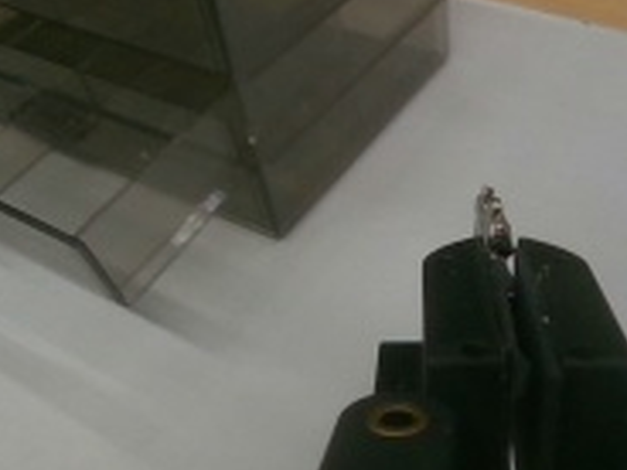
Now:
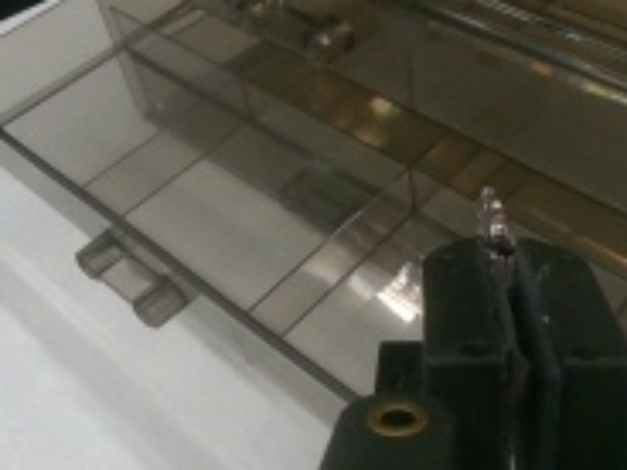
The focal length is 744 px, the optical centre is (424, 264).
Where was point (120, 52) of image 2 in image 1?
out of view
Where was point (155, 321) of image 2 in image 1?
out of view
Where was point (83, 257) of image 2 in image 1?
out of view
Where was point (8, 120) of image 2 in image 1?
out of view
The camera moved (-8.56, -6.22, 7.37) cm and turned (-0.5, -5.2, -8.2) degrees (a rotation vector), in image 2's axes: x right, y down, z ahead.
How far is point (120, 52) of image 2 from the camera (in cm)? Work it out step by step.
In image 1: out of view, so can't triangulate
Estimated depth ≈ 28.0 cm
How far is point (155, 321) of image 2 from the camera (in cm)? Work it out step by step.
In image 1: out of view, so can't triangulate
Estimated depth ≈ 18.5 cm
